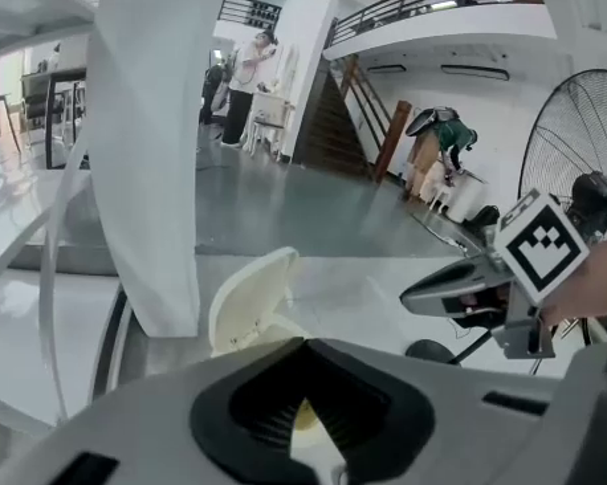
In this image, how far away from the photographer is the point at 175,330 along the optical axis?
0.668 m

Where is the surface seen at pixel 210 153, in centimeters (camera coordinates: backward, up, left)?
(-201.7, 101.1, 105.5)

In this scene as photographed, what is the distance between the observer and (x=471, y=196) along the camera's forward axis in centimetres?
237.2

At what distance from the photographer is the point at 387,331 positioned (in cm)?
104.0

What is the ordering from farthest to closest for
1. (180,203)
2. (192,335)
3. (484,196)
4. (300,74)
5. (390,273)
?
(484,196), (300,74), (390,273), (192,335), (180,203)

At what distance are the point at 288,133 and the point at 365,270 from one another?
6.565ft

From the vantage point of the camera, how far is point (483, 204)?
96.41 inches

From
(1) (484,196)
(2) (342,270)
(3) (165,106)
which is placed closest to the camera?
(3) (165,106)

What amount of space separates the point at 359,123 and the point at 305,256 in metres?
3.967

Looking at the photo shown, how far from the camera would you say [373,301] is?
3.960ft

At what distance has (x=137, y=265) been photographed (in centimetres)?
46.8

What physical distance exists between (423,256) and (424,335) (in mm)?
532

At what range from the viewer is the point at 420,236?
1.579 metres

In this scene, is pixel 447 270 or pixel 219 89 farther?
pixel 219 89

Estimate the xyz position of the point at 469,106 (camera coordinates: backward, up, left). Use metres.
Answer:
(-2.414, 2.337, -2.863)

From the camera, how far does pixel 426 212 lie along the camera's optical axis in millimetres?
2411

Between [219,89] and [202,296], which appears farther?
[219,89]

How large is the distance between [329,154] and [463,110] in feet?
8.576

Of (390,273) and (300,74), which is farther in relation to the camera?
(300,74)

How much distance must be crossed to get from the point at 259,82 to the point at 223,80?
0.512m

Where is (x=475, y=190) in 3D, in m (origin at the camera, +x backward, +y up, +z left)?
(-2.301, 0.753, -2.477)

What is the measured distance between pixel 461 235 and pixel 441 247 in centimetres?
96.7

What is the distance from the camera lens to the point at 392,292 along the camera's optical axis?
1.317 metres
